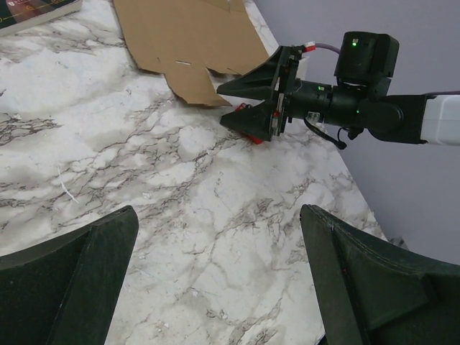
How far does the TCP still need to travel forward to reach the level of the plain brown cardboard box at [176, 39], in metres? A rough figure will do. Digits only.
0.40
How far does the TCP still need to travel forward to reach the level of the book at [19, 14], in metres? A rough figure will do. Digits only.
0.25
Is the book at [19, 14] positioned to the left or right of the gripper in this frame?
left
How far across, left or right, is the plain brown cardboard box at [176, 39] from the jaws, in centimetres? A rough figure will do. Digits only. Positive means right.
-8
